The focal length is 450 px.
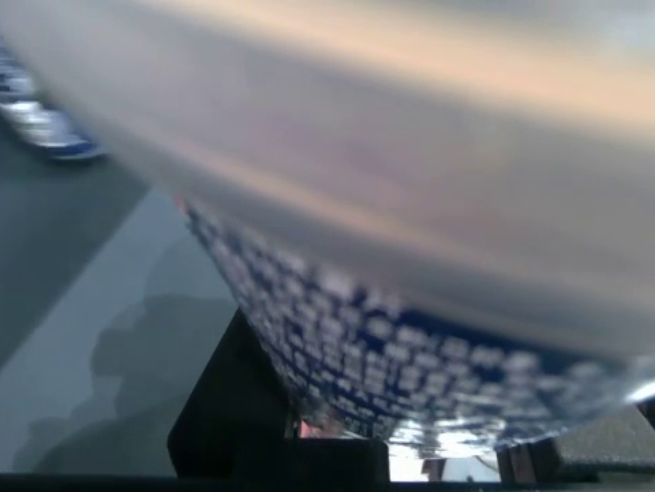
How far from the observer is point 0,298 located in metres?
0.25

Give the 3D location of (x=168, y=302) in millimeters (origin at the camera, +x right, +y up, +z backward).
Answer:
(-91, -33, -261)

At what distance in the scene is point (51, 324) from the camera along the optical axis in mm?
243

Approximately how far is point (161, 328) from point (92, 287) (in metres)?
0.05

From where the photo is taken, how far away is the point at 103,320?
249 mm

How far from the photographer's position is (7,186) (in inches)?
11.26

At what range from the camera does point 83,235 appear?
0.903 feet

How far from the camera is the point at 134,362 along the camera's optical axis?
0.24 metres

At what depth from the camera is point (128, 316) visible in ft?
0.83

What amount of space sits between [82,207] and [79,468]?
0.15 metres

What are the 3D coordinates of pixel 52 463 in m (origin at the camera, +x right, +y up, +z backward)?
(-0.126, -0.100, -0.210)

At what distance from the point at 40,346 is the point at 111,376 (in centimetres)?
4.0

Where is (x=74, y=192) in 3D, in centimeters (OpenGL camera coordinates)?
(-16.0, 3.4, -29.1)

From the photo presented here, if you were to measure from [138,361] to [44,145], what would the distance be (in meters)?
0.16

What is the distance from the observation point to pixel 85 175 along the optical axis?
29.9 centimetres

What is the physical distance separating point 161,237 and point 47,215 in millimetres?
69

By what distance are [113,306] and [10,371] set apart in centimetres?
5.5

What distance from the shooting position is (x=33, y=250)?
265mm
